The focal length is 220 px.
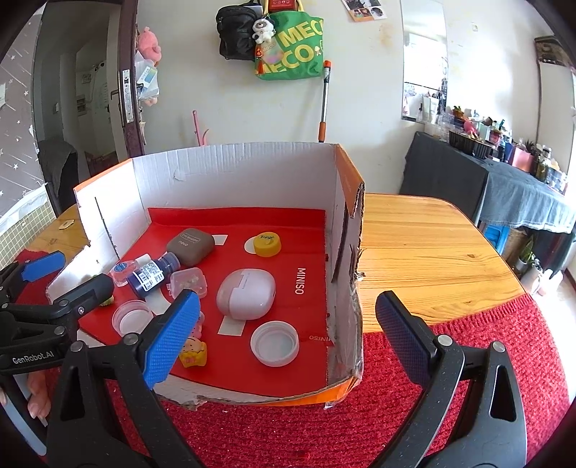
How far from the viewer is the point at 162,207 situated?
28.6 centimetres

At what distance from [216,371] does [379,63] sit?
1232 mm

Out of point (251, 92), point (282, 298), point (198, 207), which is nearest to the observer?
point (282, 298)

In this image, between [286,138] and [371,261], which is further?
[286,138]

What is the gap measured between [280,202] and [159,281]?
0.165m

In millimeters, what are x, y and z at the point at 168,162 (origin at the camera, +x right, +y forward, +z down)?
(-156, 248, -98)

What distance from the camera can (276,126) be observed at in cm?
96.8

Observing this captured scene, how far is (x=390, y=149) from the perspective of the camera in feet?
3.327

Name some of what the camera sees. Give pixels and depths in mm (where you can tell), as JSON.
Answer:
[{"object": "pink case", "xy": [246, 293], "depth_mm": 166}, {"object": "dark cluttered side table", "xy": [504, 180]}, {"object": "red woven cloth", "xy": [288, 428]}, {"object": "wooden table", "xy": [424, 247], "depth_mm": 254}]

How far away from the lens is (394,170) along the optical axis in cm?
108.0

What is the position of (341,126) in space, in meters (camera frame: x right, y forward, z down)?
(0.264, 0.969, -0.544)

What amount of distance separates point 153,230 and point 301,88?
0.919 meters

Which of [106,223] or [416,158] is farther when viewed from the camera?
[416,158]

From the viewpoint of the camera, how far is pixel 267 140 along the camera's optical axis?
1011mm

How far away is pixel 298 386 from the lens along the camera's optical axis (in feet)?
0.436

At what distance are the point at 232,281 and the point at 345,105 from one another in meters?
1.038

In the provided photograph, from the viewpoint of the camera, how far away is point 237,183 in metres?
0.258

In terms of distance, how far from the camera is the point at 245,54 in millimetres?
639
